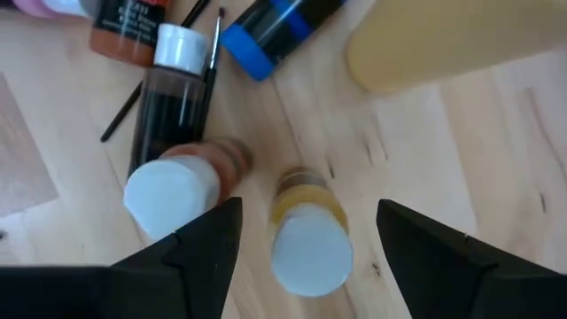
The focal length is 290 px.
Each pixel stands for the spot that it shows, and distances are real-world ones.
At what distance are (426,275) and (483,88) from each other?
15.6 cm

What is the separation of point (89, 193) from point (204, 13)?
0.142 m

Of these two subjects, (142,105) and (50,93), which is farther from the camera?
(50,93)

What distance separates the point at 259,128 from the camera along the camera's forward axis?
0.612 feet

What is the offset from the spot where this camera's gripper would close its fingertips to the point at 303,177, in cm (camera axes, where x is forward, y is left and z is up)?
(4.2, 0.0, 0.9)

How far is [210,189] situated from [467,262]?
0.248ft

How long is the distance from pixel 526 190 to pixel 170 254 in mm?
224

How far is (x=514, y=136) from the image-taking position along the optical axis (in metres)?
0.184

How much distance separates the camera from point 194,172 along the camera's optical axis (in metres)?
0.094

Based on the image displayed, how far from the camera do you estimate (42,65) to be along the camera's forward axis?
0.603ft

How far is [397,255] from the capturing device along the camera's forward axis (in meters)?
0.091

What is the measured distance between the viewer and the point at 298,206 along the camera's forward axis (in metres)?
0.109

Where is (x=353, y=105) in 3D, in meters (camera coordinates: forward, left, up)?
(0.183, -0.044, 0.035)

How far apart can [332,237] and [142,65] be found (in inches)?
5.64

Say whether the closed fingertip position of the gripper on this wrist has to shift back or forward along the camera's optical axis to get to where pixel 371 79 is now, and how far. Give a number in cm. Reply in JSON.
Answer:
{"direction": "forward", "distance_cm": 4.8}

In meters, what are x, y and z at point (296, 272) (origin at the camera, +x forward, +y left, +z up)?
(0.094, -0.004, -0.036)

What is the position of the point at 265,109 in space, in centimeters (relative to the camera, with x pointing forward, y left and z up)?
(18.5, 1.2, 3.3)

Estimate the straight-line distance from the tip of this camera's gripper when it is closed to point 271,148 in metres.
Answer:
0.085

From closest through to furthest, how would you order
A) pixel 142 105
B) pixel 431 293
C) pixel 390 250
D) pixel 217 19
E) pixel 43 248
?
pixel 431 293 < pixel 390 250 < pixel 142 105 < pixel 217 19 < pixel 43 248

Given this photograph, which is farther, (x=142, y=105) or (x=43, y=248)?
(x=43, y=248)

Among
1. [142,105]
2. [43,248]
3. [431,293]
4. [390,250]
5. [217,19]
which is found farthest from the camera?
[43,248]

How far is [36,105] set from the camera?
0.614 ft

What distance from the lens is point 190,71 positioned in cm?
15.7

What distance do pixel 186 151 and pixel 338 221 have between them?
0.213 feet

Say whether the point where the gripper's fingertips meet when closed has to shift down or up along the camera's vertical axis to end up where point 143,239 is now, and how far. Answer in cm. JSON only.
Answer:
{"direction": "down", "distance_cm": 3.6}

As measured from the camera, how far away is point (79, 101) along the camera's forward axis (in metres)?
0.186
